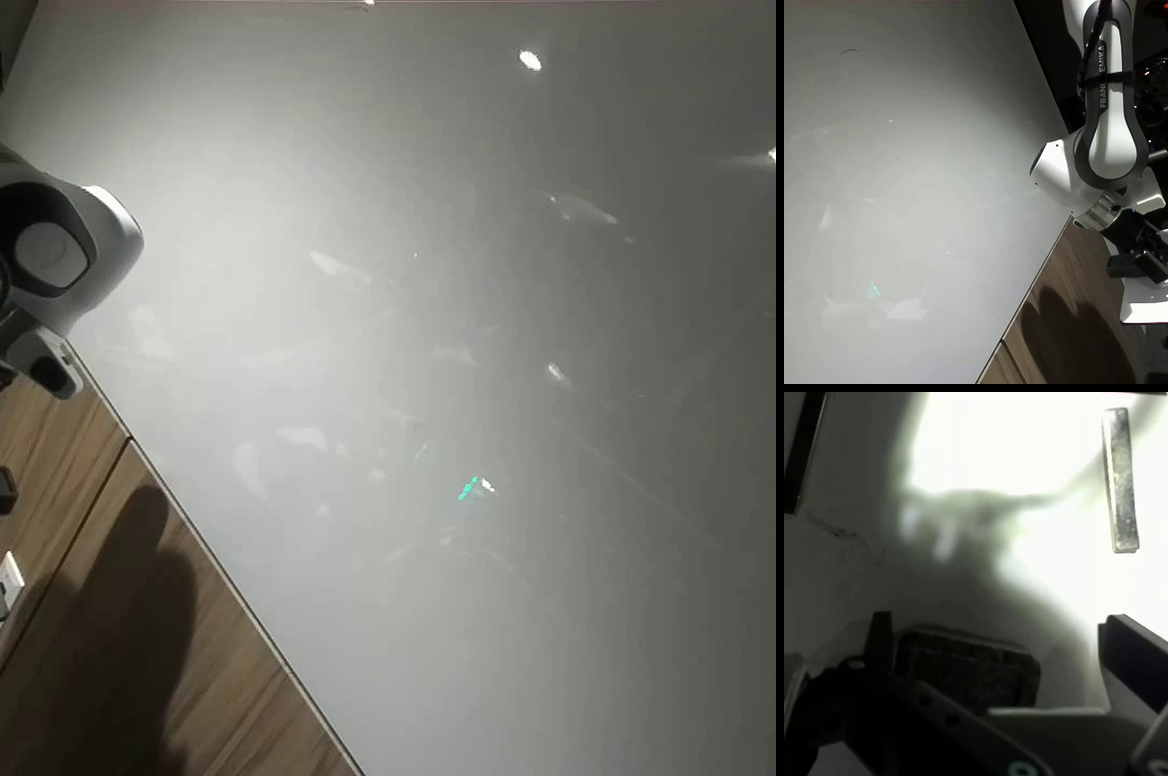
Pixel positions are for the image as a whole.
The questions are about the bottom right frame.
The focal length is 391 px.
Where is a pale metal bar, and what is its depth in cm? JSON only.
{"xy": [1121, 479], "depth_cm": 17.5}
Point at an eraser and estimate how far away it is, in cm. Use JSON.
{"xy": [968, 670], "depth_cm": 16.3}
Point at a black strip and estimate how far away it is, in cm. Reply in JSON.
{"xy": [800, 458], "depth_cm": 19.0}
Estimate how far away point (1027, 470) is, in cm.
17.9
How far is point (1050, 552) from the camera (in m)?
0.17
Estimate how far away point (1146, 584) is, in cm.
16.8
